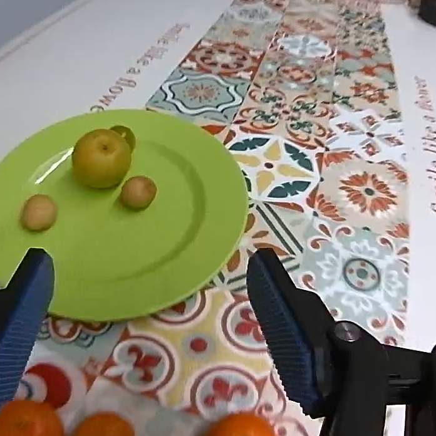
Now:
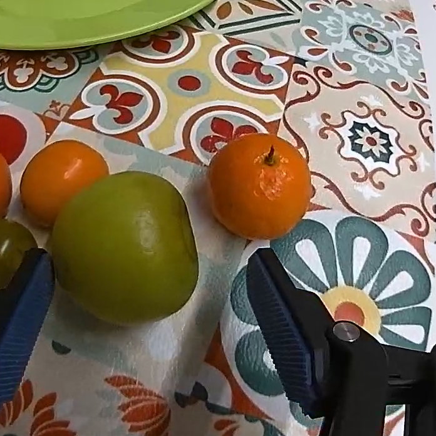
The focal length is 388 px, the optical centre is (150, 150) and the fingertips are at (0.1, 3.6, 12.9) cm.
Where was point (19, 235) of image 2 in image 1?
out of view
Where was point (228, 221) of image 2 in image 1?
out of view
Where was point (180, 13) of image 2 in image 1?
[194, 288]
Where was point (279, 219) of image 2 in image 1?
out of view
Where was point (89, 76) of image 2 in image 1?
[119, 335]
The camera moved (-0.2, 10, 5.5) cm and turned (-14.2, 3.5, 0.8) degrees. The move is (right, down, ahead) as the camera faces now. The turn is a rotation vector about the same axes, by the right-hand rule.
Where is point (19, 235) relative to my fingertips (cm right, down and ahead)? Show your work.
Match in image 1: out of view, so can't triangulate
Estimated depth ~ 12.8 cm
Right of the camera ~ -4.6 cm
Down from the camera ~ 3.0 cm
Offset = (right, down, depth) - fingertips = (-4.6, 3.0, 12.8) - (0.1, 3.6, 12.9) = (-4.7, -0.6, -0.1) cm
Is that point where the fingertips would close? maybe
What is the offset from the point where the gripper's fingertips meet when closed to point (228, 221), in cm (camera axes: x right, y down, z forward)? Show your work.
Match in image 1: out of view, so can't triangulate
Estimated depth ~ 13.5 cm
Right of the camera = (x - centre x) * depth / focal length = (228 - 150) * 13.5 / 388 = 2.7 cm
Down from the camera = (y - centre y) * depth / focal length = (221 - 150) * 13.5 / 388 = 2.5 cm
Offset = (right, down, depth) - fingertips = (2.7, 2.5, 13.5) - (0.1, 3.6, 12.9) = (2.6, -1.1, 0.6) cm
Is that point where the fingertips would close? maybe
